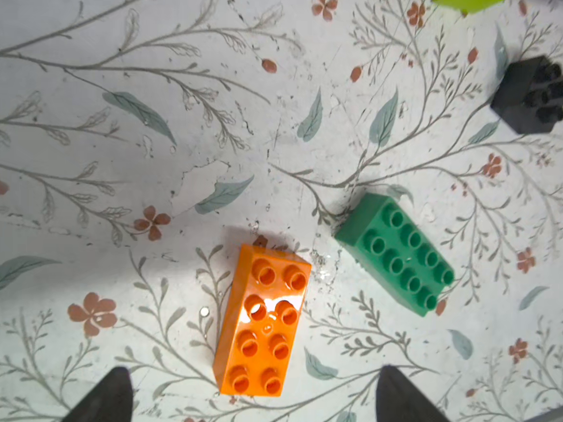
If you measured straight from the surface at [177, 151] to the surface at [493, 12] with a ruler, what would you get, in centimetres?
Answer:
~20.7 cm
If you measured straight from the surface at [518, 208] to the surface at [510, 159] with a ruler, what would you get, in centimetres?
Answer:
~3.4 cm
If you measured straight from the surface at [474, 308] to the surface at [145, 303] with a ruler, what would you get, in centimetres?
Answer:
~21.2 cm
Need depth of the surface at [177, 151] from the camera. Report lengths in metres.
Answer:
~0.146 m
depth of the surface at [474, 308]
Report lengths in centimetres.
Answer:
~23.3 cm
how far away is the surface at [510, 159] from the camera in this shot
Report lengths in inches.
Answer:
~9.0 in
